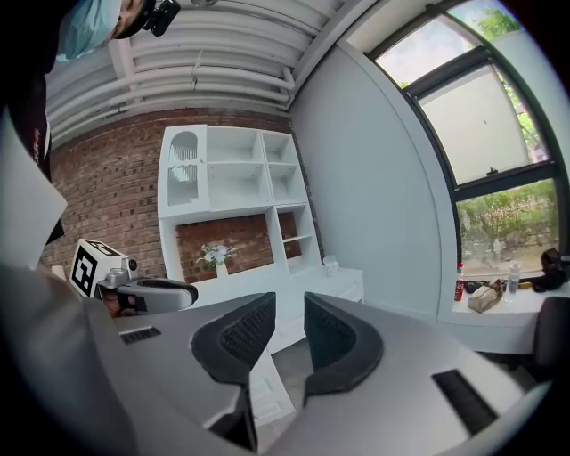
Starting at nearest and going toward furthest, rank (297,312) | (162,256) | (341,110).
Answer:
(297,312) < (162,256) < (341,110)

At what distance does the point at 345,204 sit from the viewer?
3.649 feet

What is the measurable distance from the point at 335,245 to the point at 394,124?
1.11m

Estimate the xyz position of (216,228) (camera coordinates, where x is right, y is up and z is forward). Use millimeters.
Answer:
(-565, -8, 1018)

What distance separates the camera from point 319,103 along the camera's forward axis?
108.4cm

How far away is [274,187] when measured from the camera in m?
1.23

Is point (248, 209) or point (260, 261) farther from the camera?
point (260, 261)

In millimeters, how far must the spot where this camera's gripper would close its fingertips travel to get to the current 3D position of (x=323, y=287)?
636

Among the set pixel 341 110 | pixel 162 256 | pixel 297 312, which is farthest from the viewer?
pixel 341 110

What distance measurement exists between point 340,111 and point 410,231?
3.655 ft

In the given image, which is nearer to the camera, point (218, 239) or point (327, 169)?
point (218, 239)

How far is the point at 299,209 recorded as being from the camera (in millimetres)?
1138

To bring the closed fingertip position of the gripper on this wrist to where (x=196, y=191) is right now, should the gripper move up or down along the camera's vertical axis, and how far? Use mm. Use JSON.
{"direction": "up", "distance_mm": 278}

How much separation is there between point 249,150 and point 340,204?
0.98 meters

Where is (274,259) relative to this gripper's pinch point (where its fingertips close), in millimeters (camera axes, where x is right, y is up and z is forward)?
(-91, -210, 972)

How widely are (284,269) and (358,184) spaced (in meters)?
0.86

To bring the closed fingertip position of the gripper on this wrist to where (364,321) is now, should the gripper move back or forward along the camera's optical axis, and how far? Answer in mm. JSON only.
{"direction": "back", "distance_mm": 48}

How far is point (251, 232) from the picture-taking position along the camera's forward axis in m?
1.14

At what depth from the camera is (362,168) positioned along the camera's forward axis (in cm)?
90.1

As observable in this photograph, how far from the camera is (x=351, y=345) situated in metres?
0.05

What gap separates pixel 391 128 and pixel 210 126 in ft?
4.20

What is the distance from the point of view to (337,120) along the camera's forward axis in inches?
38.50

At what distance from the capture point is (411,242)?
674mm

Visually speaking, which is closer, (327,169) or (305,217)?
(305,217)

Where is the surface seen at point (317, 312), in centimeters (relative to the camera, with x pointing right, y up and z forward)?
(2.3, -6.4, 9.0)

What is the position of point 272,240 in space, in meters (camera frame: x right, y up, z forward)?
(-0.116, -0.107, 1.057)

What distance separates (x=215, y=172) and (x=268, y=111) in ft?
4.17
